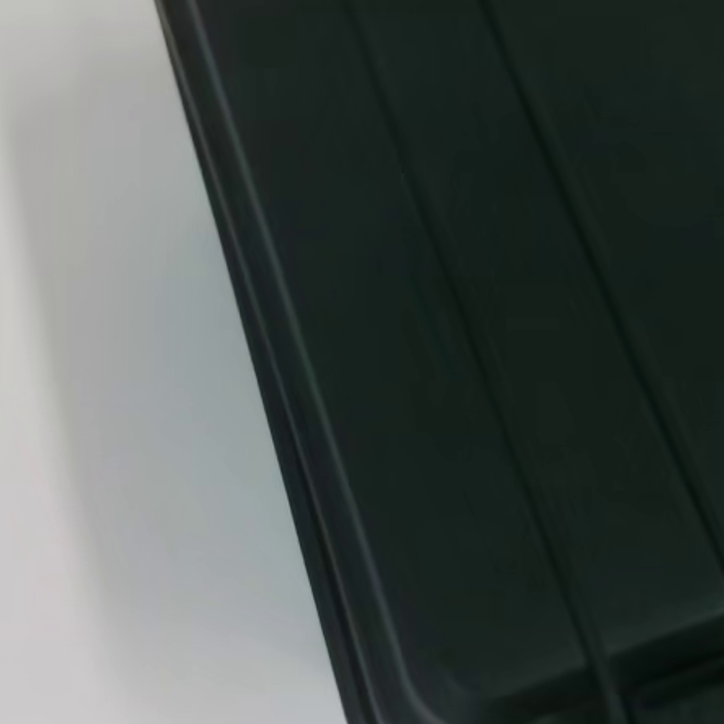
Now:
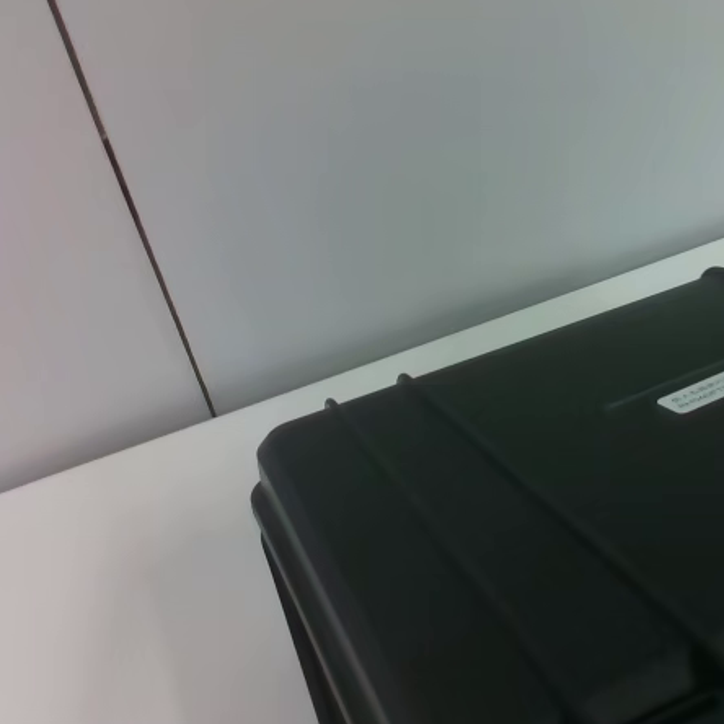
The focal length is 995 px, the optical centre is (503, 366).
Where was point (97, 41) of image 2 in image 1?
out of view
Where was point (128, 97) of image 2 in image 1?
out of view
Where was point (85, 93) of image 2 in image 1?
out of view
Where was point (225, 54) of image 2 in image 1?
out of view
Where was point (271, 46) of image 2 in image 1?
out of view
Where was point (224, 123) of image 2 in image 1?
out of view
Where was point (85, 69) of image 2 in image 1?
out of view
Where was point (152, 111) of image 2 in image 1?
out of view
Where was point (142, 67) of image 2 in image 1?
out of view
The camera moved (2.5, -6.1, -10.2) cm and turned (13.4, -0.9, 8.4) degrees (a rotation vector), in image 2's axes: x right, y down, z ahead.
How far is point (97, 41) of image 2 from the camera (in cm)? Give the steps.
Same point in image 1: out of view, so can't triangulate
Estimated depth ≈ 25.3 cm
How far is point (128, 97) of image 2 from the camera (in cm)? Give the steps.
Same point in image 1: out of view, so can't triangulate
Estimated depth ≈ 26.8 cm
